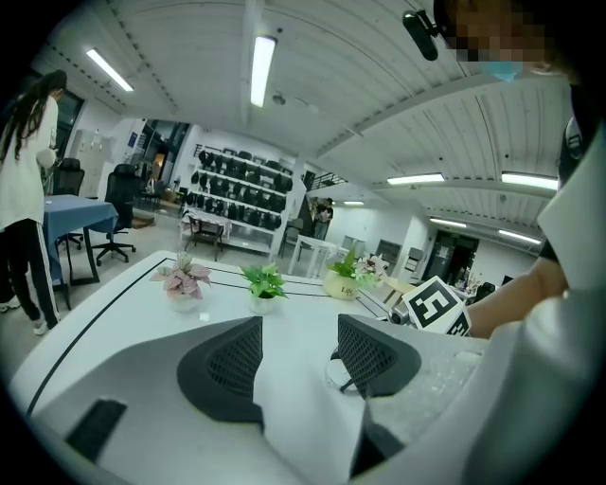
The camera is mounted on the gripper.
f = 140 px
Point <213, 153> is at a depth of 2.26 m.
Out of point <326, 167> and point <380, 242>, the one further from the camera is point <380, 242>.
Point <230, 236> is more remote from the camera than point <335, 315> by 2.90 m.
As far as I can tell, point <391, 200> is 4.55 m from the camera.
The distance from the camera to point <347, 173> is 3.84 m.
